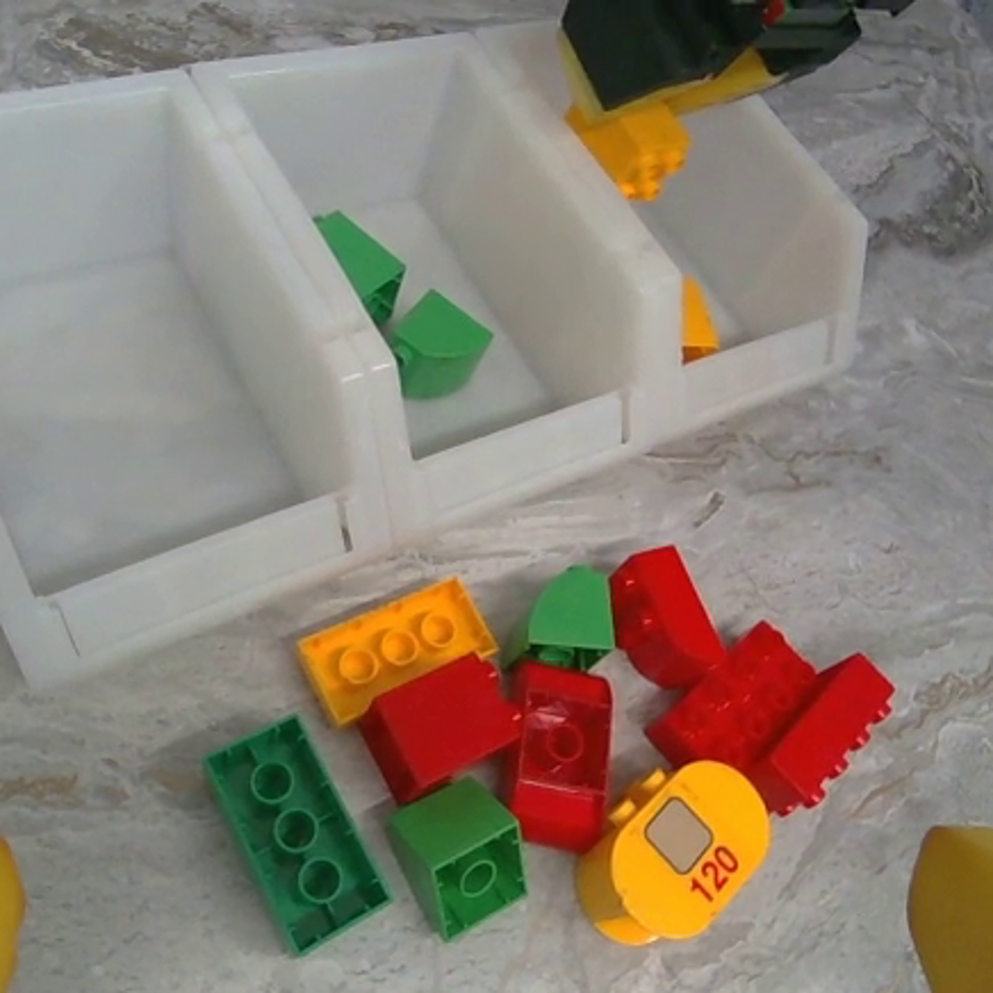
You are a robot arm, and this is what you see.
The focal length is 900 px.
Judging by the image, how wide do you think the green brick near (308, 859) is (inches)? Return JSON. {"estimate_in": 1.3}
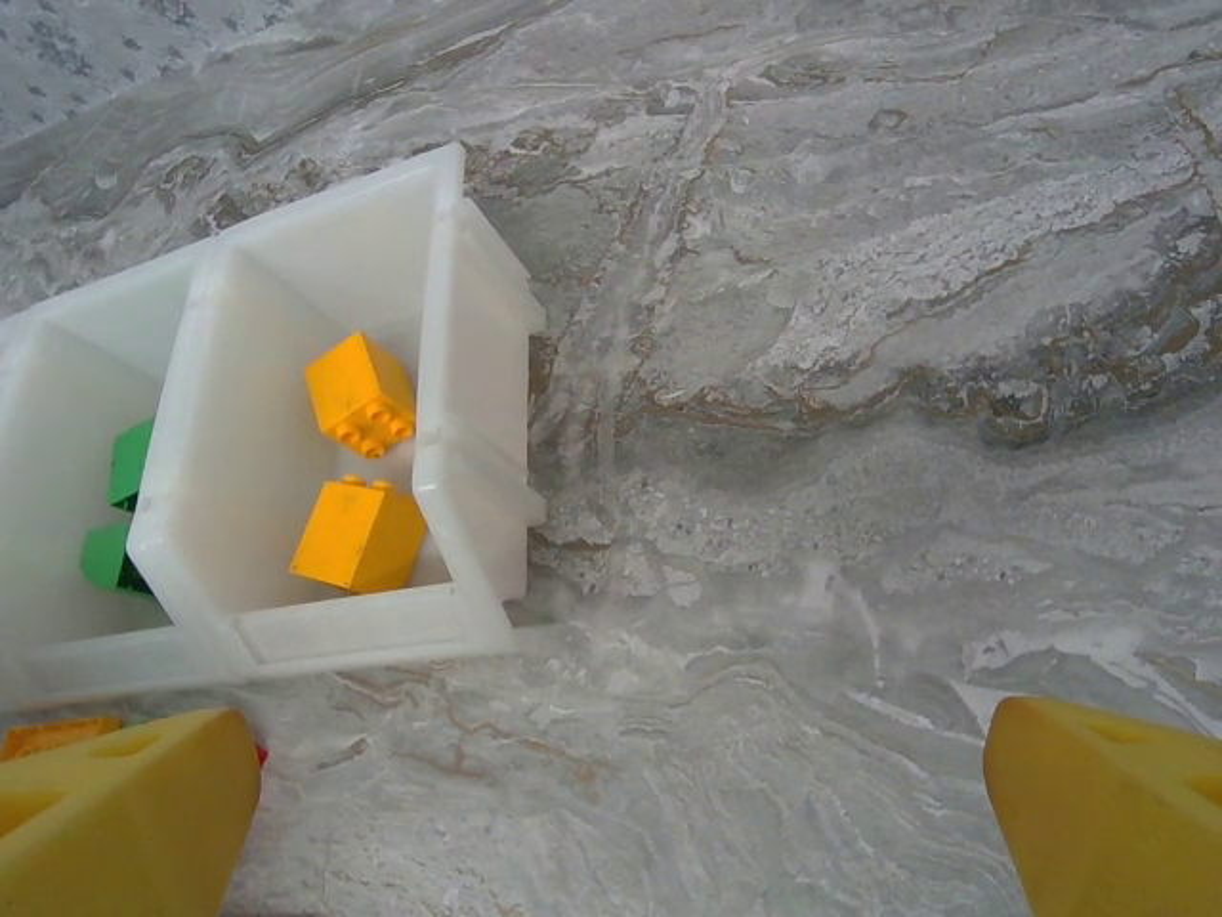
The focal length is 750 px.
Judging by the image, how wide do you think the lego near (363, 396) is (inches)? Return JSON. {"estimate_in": 1.8}
